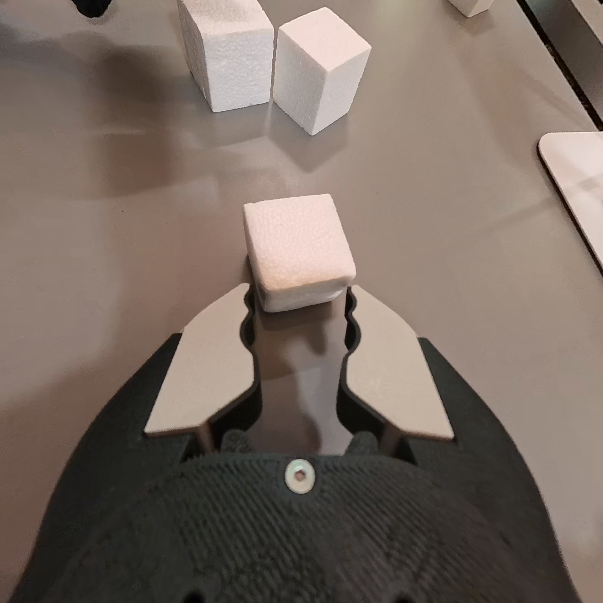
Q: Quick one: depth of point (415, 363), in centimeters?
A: Roughly 8.2 centimeters
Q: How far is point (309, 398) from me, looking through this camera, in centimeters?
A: Roughly 15.4 centimeters
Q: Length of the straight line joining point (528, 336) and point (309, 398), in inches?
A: Roughly 7.0 inches
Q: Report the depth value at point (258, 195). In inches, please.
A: Roughly 7.4 inches
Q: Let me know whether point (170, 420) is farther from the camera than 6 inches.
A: No
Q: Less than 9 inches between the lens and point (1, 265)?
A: Yes
